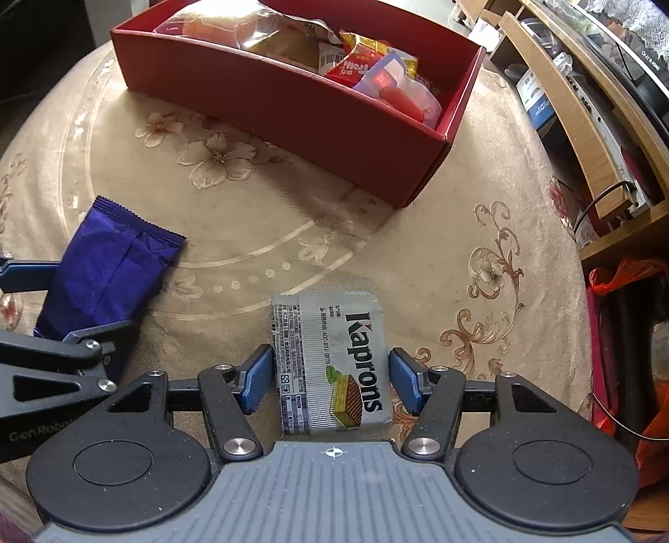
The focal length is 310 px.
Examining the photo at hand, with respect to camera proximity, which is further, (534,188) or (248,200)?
(534,188)

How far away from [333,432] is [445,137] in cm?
14.4

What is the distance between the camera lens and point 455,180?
0.702 feet

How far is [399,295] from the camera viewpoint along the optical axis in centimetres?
17.8

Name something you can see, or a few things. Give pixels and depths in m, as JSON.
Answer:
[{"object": "grey wafer pack", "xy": [335, 364], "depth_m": 0.128}]

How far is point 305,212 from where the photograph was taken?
18.4 centimetres

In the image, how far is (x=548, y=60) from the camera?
0.364 m

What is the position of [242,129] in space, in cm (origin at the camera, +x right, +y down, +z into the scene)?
(-6.4, -10.8, 19.3)

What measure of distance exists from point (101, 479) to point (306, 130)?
0.187m

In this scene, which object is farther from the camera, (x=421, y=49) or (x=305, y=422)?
(x=421, y=49)

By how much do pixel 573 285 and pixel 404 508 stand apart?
0.257 m

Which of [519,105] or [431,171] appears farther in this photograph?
[519,105]

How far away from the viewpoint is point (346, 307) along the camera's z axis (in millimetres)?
138

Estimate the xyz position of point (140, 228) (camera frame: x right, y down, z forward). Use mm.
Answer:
(-112, -31, 153)

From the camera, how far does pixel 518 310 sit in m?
0.189

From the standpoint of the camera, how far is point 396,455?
55 mm

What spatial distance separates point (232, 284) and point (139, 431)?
0.378 ft

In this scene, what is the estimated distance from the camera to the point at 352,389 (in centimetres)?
12.5
